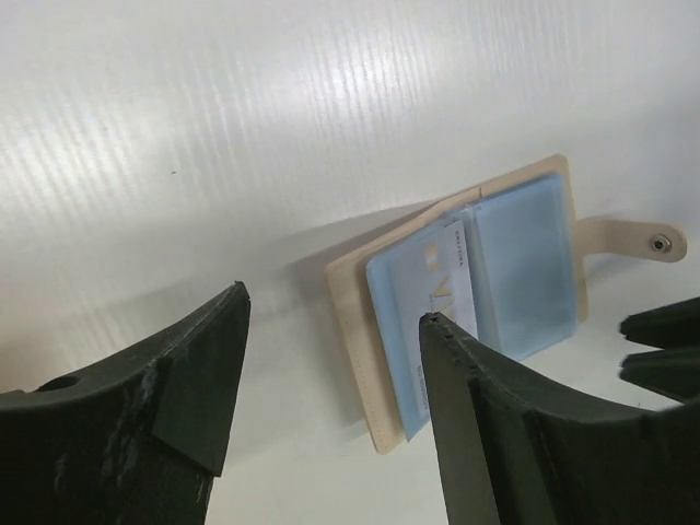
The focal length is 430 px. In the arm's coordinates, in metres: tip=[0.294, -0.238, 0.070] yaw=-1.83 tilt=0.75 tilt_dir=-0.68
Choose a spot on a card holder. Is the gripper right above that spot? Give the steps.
Card holder: at (527, 261)
Spot straight below the gripper: (298, 286)
Gap right in the picture ≈ 0.127 m
Gap up in the picture ≈ 0.004 m
Picture right, in the arm's axes = (cos(yaw), sin(yaw)) = (cos(-1.83), sin(-1.83)) = (-0.256, -0.967)
Picture up, in the arm's axes = (-sin(yaw), cos(yaw)) = (0.967, -0.256)
Move = gap right × picture right + gap up × picture up = 0.127 × (-0.256, -0.967) + 0.004 × (0.967, -0.256) = (-0.029, -0.124) m
Goal = tip + move = (0.294, -0.238) + (-0.029, -0.124) = (0.265, -0.362) m
Distance to move = √((-0.029)² + (-0.124)²) = 0.127 m
Lined up (within 0.02 m)? 0.127 ≥ 0.02, so no
